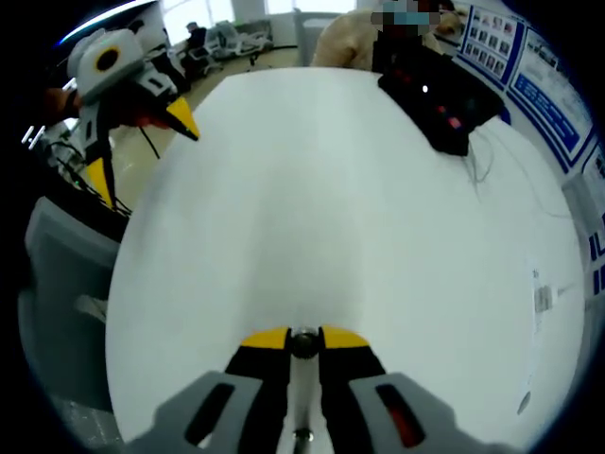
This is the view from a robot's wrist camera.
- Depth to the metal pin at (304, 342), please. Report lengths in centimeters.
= 9.8
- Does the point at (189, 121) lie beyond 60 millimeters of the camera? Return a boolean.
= true
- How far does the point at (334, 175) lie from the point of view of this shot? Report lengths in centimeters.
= 20.1
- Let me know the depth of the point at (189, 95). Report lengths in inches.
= 78.8
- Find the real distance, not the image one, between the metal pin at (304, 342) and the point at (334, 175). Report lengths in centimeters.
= 16.2
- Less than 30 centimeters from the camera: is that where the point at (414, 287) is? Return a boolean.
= true
